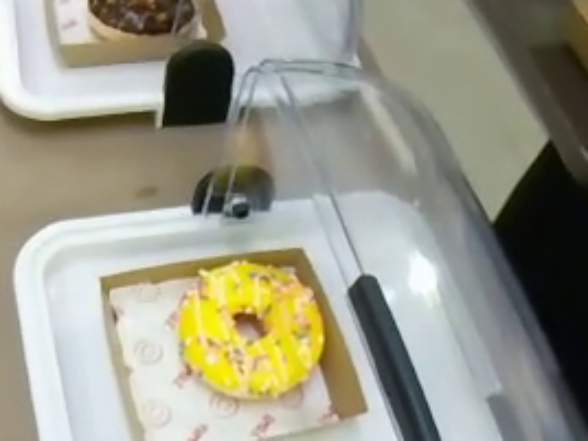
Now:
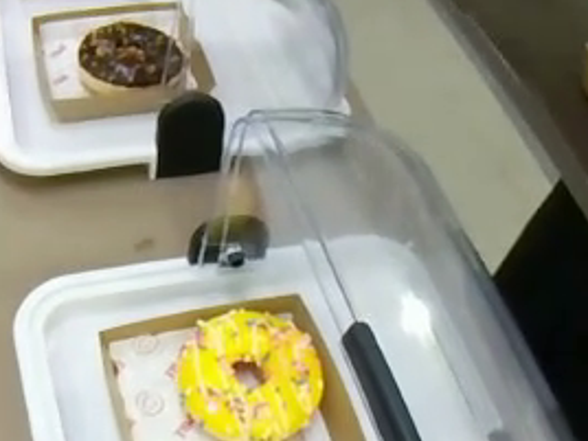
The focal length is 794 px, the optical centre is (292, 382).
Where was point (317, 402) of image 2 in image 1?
[317, 357]
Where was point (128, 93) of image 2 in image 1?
[137, 40]
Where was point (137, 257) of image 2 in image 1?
[139, 205]
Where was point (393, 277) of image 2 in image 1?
[401, 235]
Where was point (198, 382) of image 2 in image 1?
[198, 333]
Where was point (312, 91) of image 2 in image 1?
[323, 43]
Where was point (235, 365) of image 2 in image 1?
[236, 316]
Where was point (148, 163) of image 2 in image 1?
[154, 111]
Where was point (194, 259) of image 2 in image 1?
[198, 209]
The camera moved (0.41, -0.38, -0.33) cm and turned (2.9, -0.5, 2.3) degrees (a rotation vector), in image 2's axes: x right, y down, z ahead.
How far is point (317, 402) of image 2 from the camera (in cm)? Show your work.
Same point in image 1: (317, 357)
Lens distortion: small
Corrected for the turn = (317, 357) rotated by (-2.9, 0.5, -2.3) degrees = (324, 396)
Parallax in x = 324 - 317 = 7 px, too small to triangulate
Estimated depth: about 50.9 cm
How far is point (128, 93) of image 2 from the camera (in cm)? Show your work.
Same point in image 1: (137, 40)
Lens distortion: too large to triangulate
Estimated depth: about 62.7 cm
